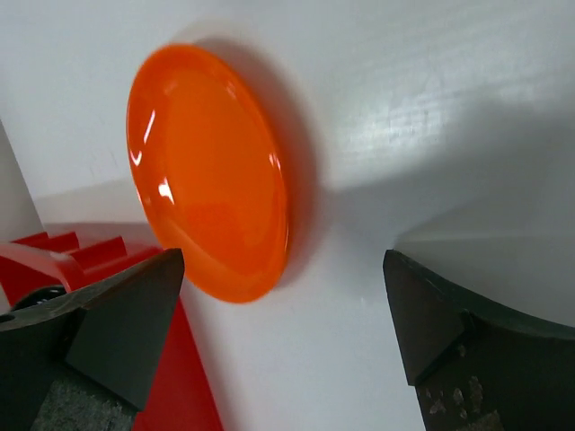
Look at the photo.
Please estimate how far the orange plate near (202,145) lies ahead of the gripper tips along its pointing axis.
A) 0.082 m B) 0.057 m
A)
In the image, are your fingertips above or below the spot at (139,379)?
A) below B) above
B)
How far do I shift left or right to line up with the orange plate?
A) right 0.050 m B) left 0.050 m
B)
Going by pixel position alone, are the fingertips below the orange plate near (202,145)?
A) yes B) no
A)
